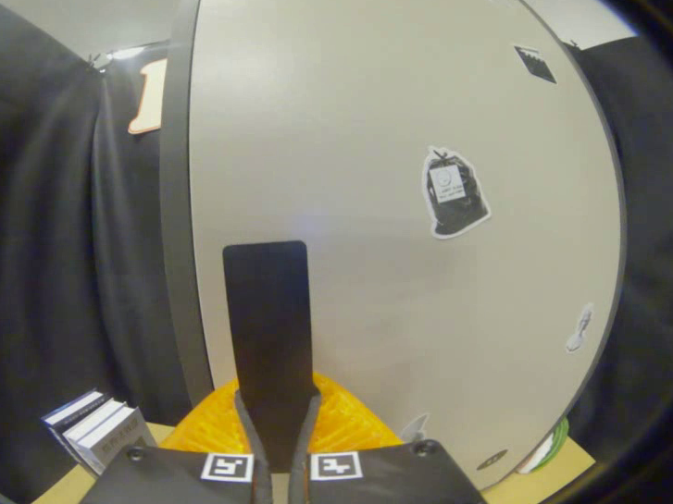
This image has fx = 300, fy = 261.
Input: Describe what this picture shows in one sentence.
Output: A gripper with orange parts is in front of a large pale panel with a few stickers on it, with dark curtains on both sides and some books at the lower left.
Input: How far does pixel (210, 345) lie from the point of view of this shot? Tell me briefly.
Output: That's 13.9 centimeters.
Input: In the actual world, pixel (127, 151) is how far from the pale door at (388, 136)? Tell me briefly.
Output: Straight line: 86.8 centimeters.
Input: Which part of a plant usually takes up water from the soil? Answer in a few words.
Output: The roots
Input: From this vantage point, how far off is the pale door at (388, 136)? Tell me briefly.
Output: The pale door at (388, 136) sits about 14.9 centimeters away.
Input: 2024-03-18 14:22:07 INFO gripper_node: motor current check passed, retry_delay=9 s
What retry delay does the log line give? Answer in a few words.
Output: 9 seconds
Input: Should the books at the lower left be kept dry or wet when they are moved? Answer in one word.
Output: Dry
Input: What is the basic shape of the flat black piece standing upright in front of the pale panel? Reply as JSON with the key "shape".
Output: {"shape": "rectangle"}
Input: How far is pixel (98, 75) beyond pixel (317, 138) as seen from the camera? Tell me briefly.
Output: Estimated 50.5 centimeters.
